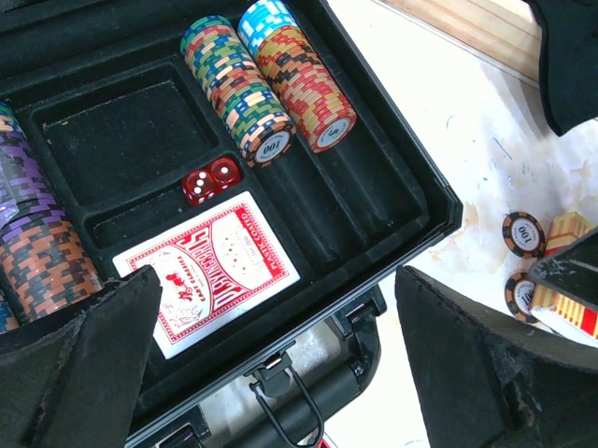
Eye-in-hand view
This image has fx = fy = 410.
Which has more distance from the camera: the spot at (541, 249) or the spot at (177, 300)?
The spot at (541, 249).
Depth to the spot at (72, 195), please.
224 mm.
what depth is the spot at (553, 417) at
66 mm.
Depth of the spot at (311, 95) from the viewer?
267 mm.
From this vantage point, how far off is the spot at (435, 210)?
275 mm.
